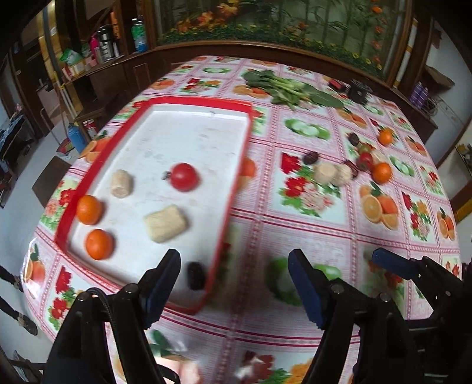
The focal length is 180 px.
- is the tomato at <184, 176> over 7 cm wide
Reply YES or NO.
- NO
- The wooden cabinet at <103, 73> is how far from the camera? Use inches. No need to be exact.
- 34 in
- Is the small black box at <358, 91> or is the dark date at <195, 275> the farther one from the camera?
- The small black box
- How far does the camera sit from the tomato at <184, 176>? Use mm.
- 187 mm
